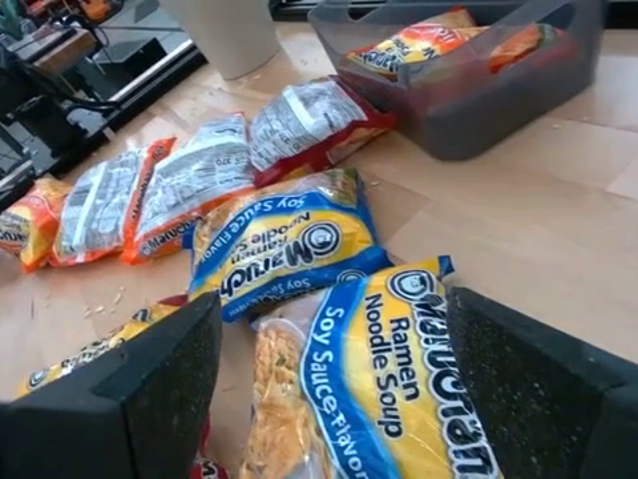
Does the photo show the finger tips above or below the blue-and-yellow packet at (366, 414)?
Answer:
above
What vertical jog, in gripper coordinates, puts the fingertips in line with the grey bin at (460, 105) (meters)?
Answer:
up: 0.039 m
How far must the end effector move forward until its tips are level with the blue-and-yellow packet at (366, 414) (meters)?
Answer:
~0.031 m
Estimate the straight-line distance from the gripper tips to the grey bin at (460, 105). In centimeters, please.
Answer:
~20.4 cm
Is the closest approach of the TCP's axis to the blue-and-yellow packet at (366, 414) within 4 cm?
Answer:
no
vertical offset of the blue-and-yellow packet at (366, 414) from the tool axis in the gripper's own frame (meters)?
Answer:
down: 0.062 m
